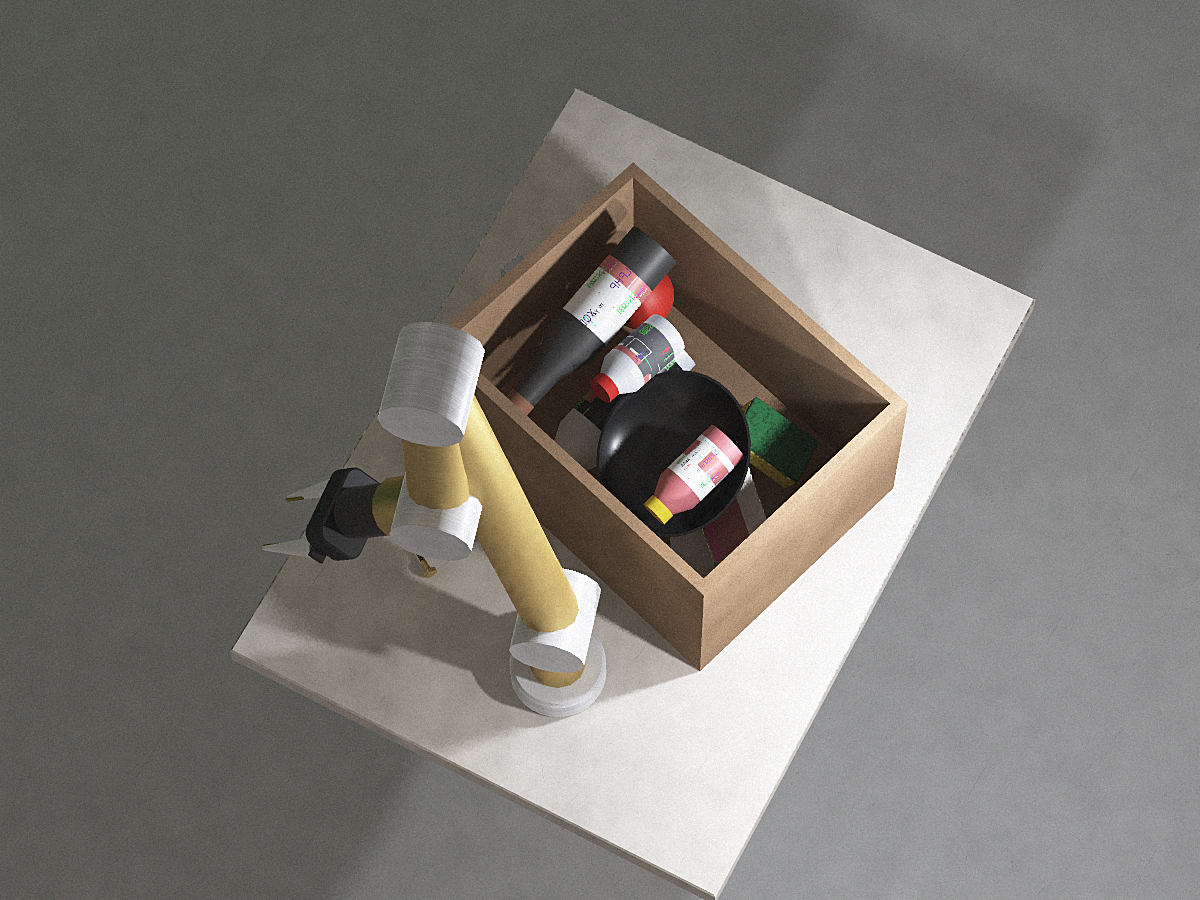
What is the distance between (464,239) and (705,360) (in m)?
1.093

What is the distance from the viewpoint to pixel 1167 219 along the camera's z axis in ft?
15.766

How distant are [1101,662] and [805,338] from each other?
45.00 inches

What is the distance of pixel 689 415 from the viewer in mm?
3612

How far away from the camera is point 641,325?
3592 millimetres

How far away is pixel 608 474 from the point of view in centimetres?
361.1

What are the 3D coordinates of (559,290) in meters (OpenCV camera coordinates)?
(-0.044, -0.172, 3.688)

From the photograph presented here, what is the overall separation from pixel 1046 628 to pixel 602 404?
111.4 centimetres

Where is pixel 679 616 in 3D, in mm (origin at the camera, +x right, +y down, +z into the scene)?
(83, 173, 3543)

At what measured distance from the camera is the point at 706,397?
141.45 inches

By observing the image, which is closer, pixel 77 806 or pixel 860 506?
pixel 860 506

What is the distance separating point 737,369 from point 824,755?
882 mm

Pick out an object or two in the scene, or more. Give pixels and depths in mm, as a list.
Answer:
- bottle (637, 358): 3563 mm

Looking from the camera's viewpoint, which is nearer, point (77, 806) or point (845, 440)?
point (845, 440)

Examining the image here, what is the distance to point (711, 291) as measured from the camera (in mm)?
3679

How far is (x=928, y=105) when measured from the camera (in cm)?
488.4

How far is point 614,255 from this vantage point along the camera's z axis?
358.9 centimetres

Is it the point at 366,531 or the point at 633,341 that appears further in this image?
the point at 633,341
